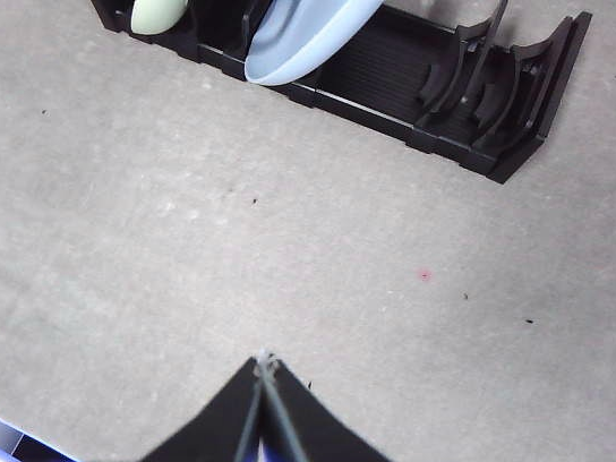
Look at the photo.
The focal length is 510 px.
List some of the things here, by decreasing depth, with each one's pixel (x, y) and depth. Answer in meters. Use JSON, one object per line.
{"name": "black dish rack", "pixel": [459, 95], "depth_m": 0.449}
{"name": "light blue plate", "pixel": [293, 37], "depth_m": 0.369}

